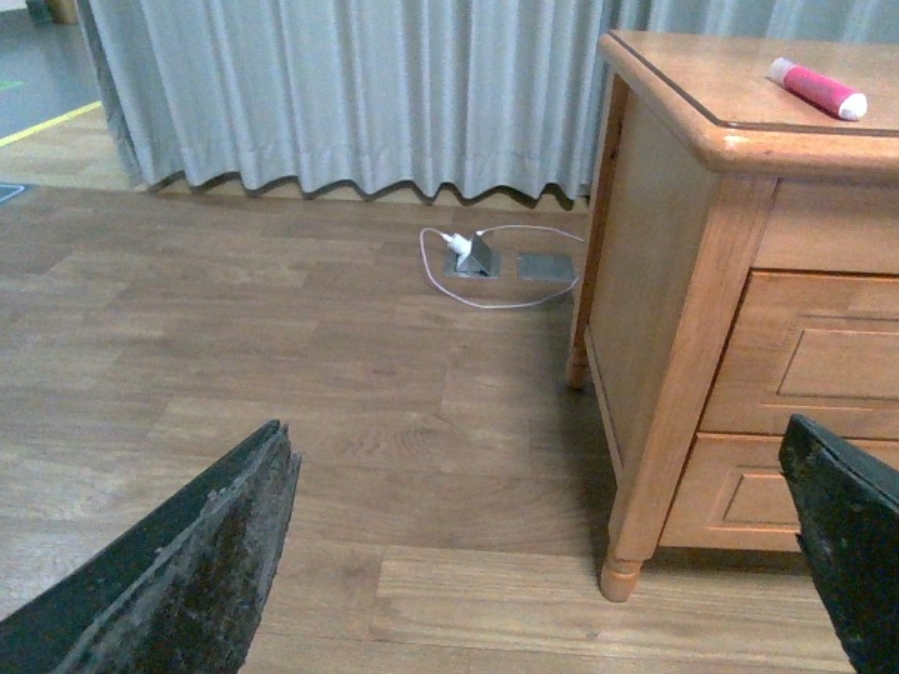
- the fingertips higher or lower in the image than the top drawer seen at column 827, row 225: Lower.
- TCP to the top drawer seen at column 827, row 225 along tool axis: 28.3 cm.
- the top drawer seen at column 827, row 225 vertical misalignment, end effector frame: 6.6 cm down.
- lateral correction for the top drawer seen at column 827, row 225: 22.0 cm to the right.
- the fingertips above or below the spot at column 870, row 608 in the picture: Above.
